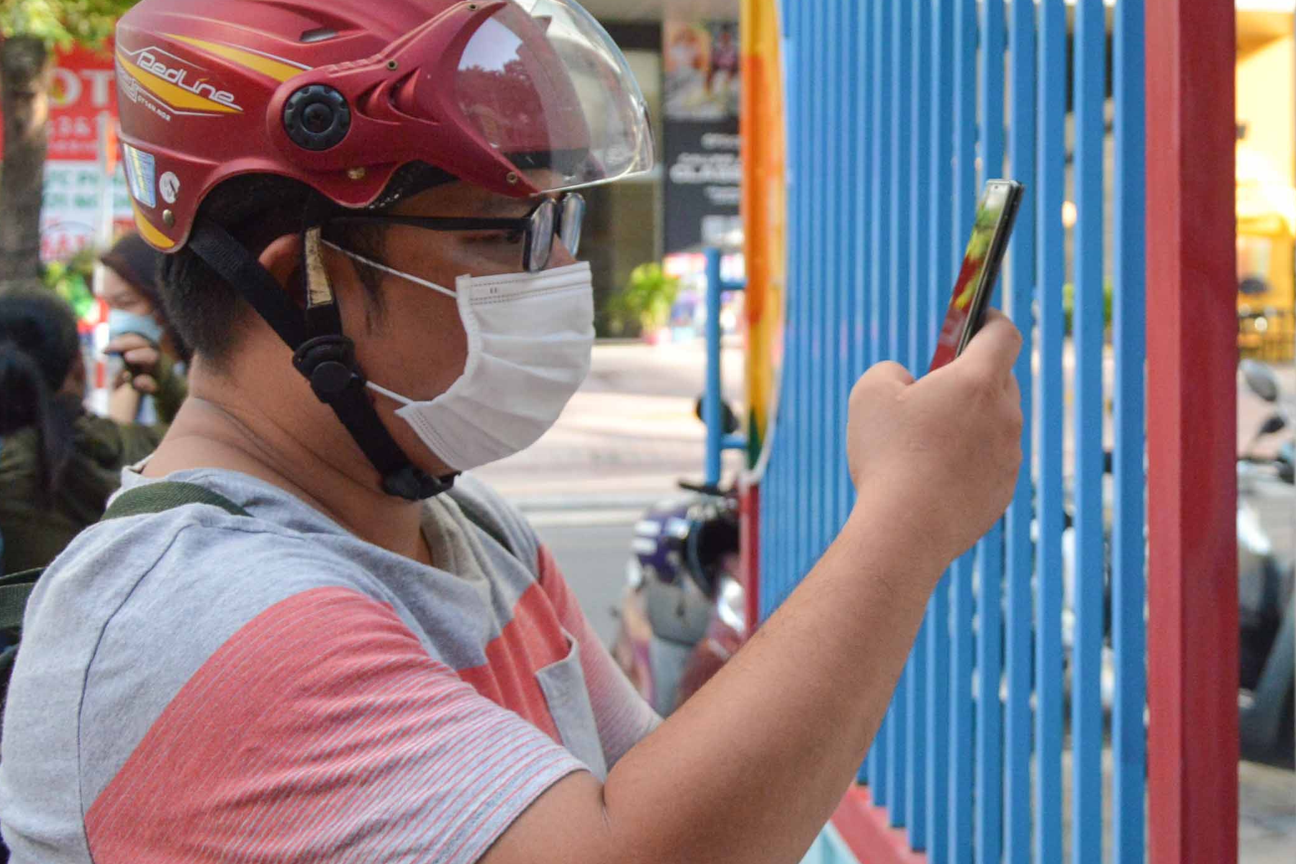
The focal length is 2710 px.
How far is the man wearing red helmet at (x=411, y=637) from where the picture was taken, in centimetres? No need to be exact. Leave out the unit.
152

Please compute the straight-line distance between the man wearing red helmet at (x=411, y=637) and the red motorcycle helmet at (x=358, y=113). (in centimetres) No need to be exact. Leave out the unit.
33

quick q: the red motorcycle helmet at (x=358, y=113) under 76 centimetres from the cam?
no

